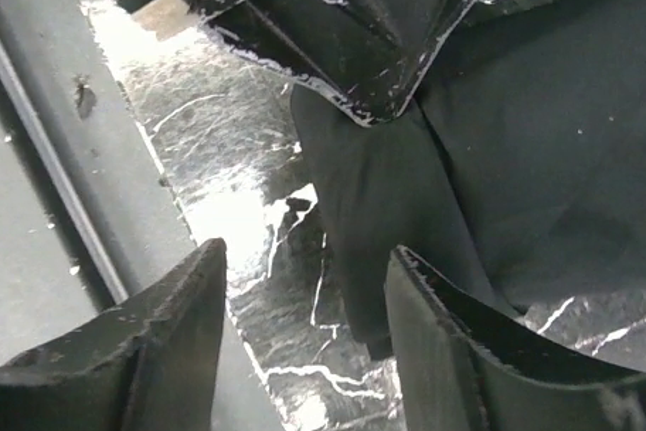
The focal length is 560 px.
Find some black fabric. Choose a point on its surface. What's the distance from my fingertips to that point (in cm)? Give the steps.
Where the fingertips would meet: at (302, 258), depth ≈ 14.9 cm
Black fabric: at (584, 124), depth ≈ 17.1 cm
Ahead = object depth − fingertip depth = 17.1 − 14.9 = 2.2 cm
Right of the fingertips ≈ 8.7 cm
Down from the fingertips ≈ -3.9 cm
Straight-line distance = √(ahead² + right² + down²) = √(2.2² + 8.7² + (-3.9)²) = 9.8 cm
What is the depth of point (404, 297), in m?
0.120
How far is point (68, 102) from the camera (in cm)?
20.5
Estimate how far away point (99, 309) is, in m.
0.199
